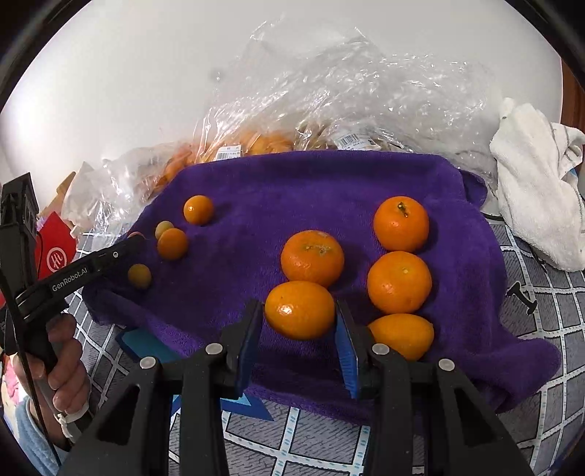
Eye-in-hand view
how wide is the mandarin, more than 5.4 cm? no
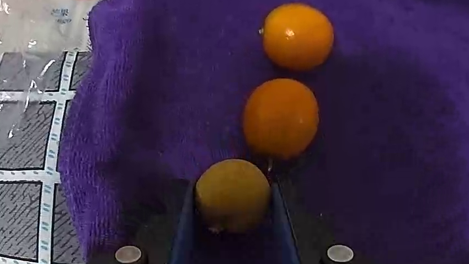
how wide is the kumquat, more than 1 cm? yes
